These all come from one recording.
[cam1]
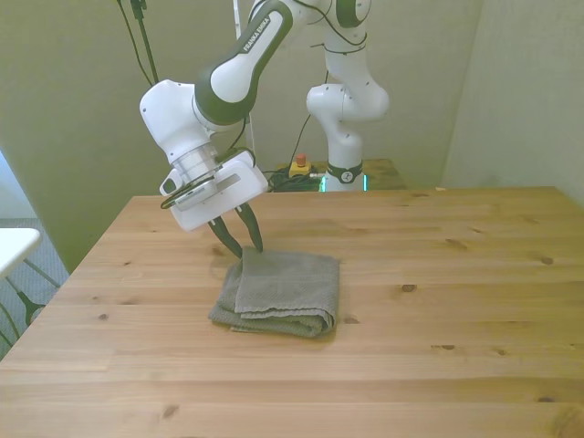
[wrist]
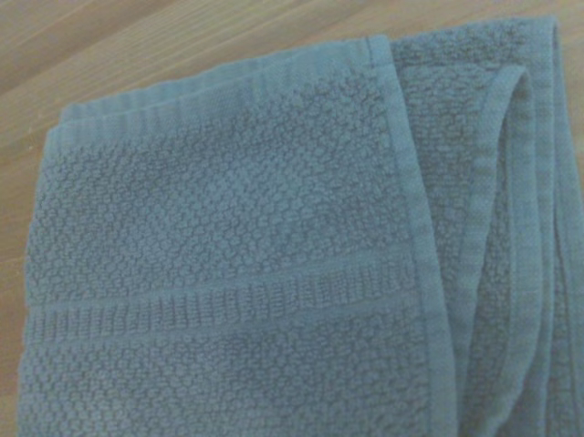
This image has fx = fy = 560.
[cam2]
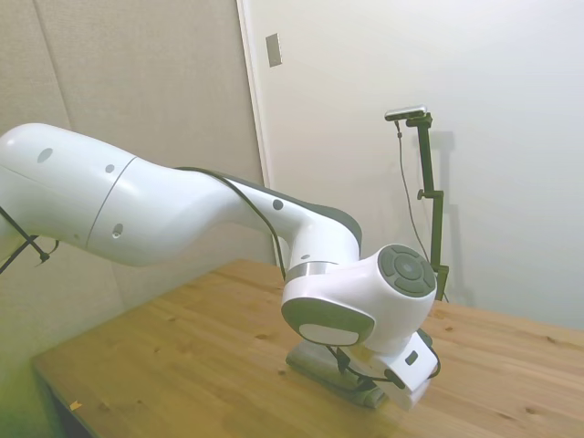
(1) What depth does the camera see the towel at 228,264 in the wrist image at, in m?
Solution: 0.207 metres
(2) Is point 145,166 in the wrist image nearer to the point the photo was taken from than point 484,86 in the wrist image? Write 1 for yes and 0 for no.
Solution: 0
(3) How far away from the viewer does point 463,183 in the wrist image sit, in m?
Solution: 0.180 metres
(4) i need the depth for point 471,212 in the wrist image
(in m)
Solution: 0.176 metres
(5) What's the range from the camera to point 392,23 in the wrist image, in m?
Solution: 0.231 metres
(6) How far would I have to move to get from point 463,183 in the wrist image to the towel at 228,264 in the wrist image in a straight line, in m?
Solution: 0.087 metres
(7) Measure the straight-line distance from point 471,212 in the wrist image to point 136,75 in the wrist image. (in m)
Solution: 0.204 metres
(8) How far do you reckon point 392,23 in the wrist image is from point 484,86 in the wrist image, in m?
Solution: 0.063 metres
